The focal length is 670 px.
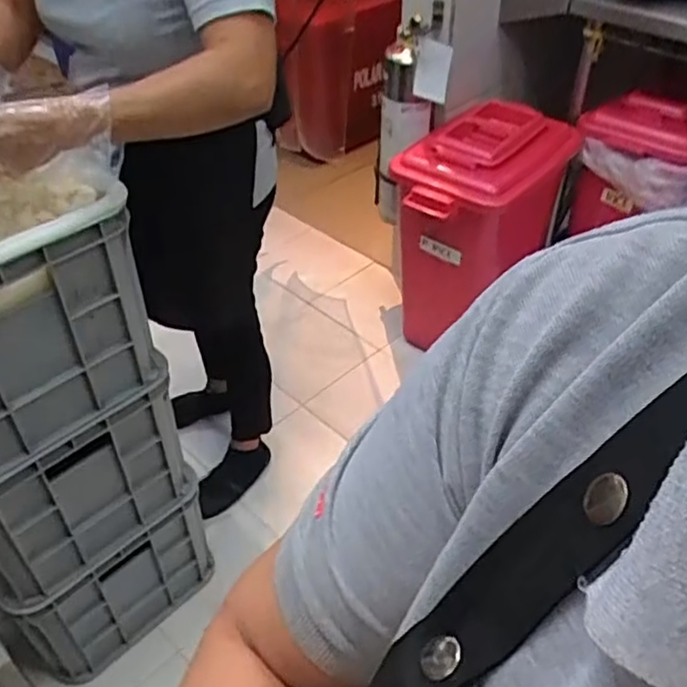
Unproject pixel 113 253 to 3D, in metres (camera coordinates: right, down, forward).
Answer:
(-0.298, -0.116, 0.873)

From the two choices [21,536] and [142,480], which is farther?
[142,480]

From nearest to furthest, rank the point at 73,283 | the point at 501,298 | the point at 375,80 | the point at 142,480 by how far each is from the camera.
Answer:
the point at 501,298
the point at 73,283
the point at 142,480
the point at 375,80

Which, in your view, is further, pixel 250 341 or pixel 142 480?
pixel 250 341

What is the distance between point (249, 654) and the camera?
328mm

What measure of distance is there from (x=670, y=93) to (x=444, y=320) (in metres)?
0.806

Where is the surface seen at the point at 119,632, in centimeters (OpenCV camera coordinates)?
(-43.4, 56.1, 130.8)

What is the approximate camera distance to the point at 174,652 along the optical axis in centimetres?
136.4

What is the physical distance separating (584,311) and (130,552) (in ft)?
3.807

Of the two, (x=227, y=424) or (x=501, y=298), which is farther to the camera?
(x=227, y=424)

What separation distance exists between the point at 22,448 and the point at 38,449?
0.022 m

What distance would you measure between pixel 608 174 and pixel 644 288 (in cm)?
165.7

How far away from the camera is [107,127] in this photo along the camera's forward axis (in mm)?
771

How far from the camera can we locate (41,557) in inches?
41.45

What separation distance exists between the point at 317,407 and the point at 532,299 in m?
1.618

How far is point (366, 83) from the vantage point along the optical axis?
2.675m

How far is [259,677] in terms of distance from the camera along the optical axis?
0.320 meters

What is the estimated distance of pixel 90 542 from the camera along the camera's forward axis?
1.120 metres

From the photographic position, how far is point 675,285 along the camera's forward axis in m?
0.191

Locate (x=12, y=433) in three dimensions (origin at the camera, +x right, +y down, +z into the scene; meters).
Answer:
(-0.438, 0.120, 0.892)

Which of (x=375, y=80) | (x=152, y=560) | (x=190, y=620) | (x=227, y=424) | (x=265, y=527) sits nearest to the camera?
(x=152, y=560)

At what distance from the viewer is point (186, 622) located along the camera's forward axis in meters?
1.398

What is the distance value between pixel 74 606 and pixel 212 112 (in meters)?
0.890
